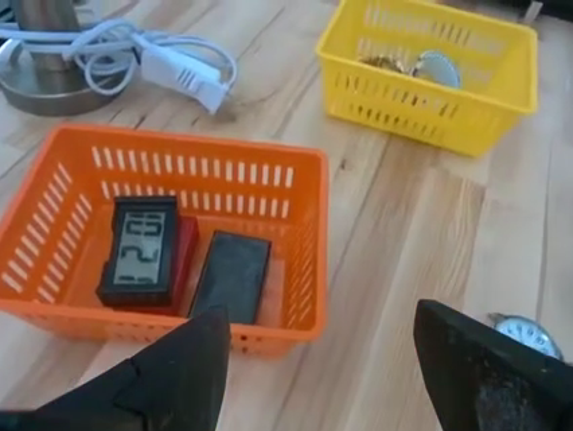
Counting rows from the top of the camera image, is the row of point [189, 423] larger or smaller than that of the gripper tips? Larger
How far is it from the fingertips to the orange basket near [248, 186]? 0.166 m
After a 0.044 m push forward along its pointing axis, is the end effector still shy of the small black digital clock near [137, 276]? Yes
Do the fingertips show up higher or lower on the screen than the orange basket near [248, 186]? Lower
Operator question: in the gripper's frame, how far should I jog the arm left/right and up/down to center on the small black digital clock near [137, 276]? Left 0.086 m, down 0.034 m
